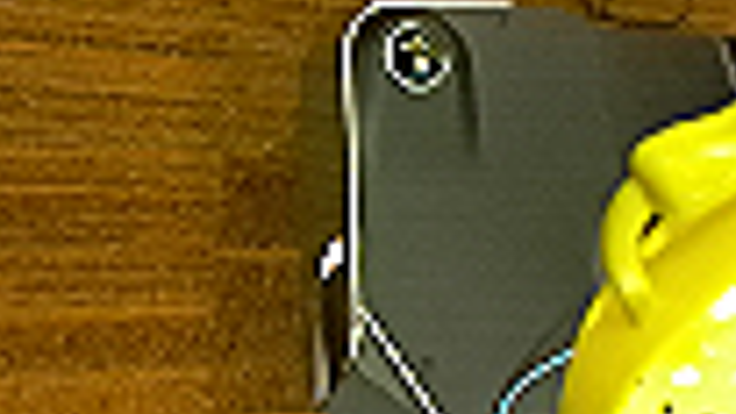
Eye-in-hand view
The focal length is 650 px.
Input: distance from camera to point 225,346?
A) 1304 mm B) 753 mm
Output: B
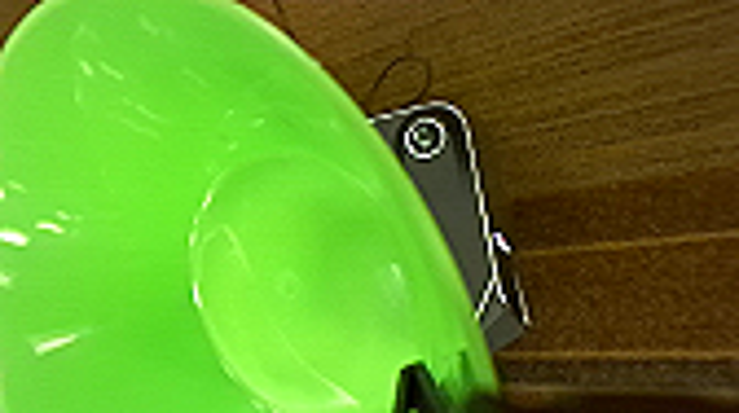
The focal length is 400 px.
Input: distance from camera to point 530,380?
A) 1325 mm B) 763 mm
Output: B
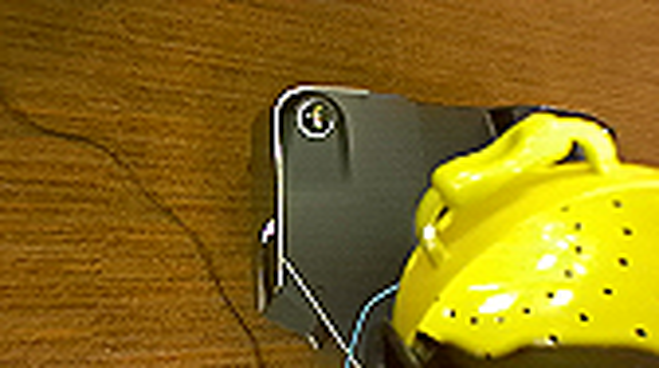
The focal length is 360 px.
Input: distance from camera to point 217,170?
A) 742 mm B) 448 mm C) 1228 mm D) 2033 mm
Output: A
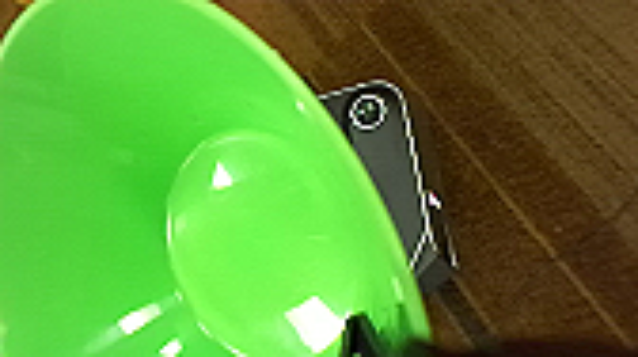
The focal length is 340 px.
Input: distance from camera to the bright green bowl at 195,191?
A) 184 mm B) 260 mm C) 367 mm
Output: A
